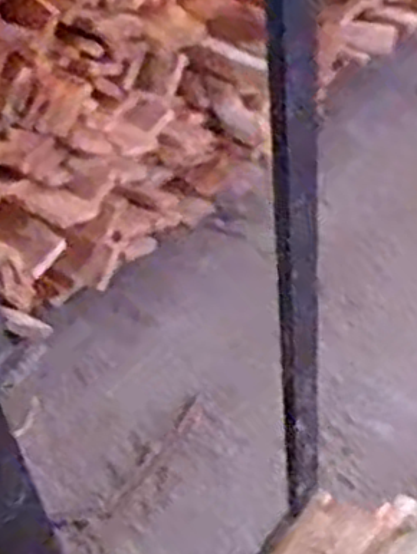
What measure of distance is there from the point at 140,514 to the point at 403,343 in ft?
2.848

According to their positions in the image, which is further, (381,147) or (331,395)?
(381,147)

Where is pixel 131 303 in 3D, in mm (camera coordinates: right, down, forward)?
(-187, 70, 2362)

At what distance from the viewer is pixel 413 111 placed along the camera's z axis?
234.9cm

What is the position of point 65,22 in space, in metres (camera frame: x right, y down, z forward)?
(-0.200, -0.360, 1.449)

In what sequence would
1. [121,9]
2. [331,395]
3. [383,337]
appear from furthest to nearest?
[383,337]
[331,395]
[121,9]

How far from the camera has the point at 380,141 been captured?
2.336 meters

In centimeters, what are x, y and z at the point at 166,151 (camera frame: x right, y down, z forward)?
(-7.3, -22.6, 178.8)

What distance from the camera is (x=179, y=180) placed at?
1.848 meters

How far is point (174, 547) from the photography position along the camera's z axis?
1.558 meters

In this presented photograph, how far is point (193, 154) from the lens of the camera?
1.827 meters

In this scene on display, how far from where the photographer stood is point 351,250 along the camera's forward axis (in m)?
2.278

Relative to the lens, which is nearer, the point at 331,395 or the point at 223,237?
the point at 331,395

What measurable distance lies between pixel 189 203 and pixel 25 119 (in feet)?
1.496

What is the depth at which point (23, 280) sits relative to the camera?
61.32 inches

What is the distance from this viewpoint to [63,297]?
5.431 feet

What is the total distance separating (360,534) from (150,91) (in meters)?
0.871

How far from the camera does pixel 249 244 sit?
2330 mm

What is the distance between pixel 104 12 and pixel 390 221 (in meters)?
1.014

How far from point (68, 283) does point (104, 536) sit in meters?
0.438

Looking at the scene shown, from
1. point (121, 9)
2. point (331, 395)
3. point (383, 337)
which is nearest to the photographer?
point (121, 9)

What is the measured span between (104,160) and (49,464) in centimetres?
55.2
